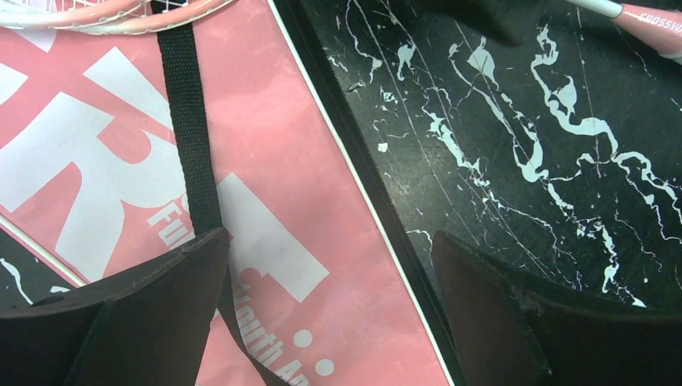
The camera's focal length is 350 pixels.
Question: From the camera's view, which side of the black strap near x=183, y=88, left or right, is farther from the gripper?
Answer: left

Question: From the camera's view, is it false that the black strap near x=183, y=88 is to the right of the gripper?
Answer: yes

